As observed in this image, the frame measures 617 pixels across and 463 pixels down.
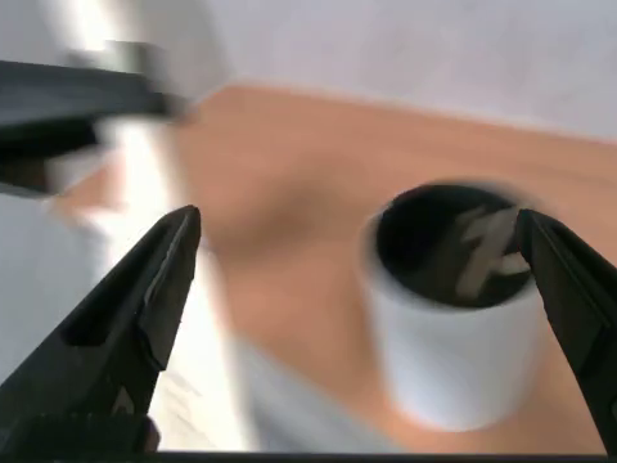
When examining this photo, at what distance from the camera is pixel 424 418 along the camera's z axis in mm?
405

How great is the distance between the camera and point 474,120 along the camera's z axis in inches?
32.70

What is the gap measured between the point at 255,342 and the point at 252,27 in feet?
2.690

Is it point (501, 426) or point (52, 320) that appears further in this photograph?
point (52, 320)

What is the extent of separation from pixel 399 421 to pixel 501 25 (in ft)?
2.085

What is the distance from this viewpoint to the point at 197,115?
1.172 meters

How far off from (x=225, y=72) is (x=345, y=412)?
1.010 m

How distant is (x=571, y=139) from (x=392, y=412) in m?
0.589

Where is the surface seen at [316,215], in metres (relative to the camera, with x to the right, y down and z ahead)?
(0.015, -0.028, 0.741)

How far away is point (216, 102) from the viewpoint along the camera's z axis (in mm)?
1188

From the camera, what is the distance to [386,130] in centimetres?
89.6

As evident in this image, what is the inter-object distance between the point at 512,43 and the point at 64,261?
106.2cm

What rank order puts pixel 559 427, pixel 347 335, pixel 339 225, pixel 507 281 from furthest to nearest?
pixel 339 225 > pixel 347 335 > pixel 559 427 > pixel 507 281

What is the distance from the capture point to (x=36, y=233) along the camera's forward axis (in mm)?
972

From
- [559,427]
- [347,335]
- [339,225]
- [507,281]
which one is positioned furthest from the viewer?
[339,225]

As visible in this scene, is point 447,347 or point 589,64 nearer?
point 447,347

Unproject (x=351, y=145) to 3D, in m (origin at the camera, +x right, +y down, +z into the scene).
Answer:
(0.092, -0.181, 0.885)

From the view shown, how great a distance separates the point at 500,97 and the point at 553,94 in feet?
0.298

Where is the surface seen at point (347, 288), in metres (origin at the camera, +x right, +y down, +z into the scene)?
(0.056, 0.082, 0.598)

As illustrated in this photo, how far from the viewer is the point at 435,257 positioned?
0.339 m

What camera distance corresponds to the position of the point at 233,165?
94.7cm

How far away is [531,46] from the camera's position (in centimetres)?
66.9
